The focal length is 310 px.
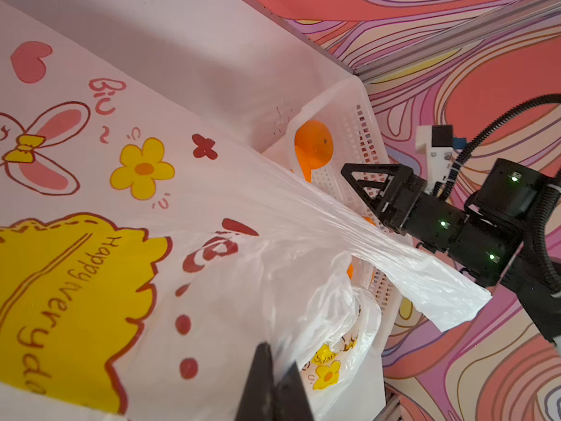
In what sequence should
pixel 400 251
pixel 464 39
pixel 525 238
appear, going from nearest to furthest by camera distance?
1. pixel 400 251
2. pixel 525 238
3. pixel 464 39

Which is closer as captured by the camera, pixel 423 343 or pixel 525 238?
pixel 525 238

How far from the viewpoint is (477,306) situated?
0.251 m

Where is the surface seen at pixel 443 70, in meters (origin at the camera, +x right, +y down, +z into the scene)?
(0.368, -0.298, 0.703)

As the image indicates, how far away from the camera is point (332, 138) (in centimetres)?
56.2

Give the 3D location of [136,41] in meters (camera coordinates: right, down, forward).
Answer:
(-0.162, -0.177, 0.333)

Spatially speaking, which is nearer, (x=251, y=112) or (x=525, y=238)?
(x=525, y=238)

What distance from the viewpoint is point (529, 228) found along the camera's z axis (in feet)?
1.198

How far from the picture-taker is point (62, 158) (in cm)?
19.5

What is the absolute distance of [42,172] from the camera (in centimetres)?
18.9

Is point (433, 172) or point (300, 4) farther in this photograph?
point (300, 4)

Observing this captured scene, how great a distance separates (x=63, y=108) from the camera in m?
0.206

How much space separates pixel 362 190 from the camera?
434 millimetres

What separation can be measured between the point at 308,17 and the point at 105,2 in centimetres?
40.0

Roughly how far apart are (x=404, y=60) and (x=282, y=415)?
0.828m

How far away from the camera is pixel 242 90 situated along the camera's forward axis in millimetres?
461

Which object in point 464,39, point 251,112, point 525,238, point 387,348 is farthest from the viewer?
point 387,348

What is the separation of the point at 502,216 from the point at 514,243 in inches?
1.29

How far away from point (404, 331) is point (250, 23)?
0.685 meters

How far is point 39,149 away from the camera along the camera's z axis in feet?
0.633

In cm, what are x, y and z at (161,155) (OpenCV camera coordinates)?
(-8.3, -3.6, 21.3)

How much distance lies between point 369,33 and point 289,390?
2.399ft

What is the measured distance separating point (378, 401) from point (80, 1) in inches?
31.39
